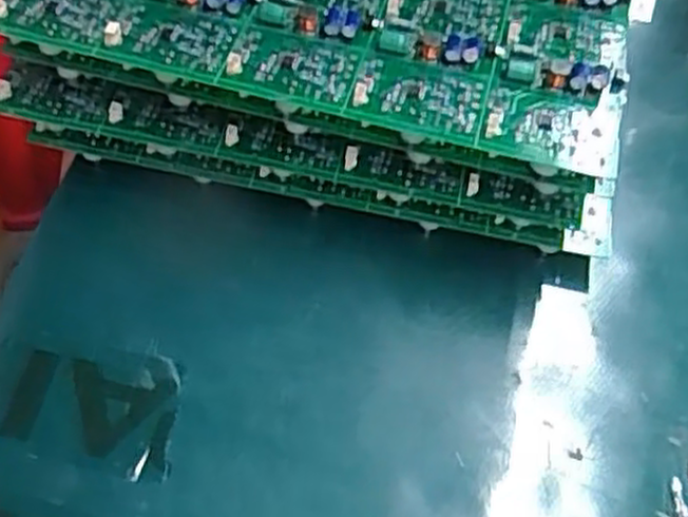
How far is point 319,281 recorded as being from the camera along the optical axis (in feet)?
1.010

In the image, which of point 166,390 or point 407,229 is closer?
point 166,390

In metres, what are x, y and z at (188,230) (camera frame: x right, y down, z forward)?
(-0.062, -0.011, 0.320)

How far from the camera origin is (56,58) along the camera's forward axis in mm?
295

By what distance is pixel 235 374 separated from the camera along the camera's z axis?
284 mm

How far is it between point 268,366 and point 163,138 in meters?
0.095

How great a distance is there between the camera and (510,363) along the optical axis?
295 millimetres

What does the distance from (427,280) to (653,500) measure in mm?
106

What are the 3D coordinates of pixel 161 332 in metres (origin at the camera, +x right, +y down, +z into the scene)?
(-0.066, 0.027, 0.289)

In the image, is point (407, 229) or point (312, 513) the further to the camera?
point (407, 229)

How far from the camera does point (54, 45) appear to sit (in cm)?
28.9

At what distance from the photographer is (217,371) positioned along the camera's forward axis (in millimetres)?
284

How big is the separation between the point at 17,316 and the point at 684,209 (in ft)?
0.860

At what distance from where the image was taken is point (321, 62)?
11.39 inches

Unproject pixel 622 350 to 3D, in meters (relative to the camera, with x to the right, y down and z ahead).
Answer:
(0.099, 0.033, 0.301)

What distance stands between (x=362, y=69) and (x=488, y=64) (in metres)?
0.045

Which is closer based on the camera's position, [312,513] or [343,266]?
[312,513]

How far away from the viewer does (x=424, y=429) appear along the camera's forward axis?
0.916 ft

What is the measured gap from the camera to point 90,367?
0.279 metres

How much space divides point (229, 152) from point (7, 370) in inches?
4.39

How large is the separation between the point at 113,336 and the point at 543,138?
16.3cm
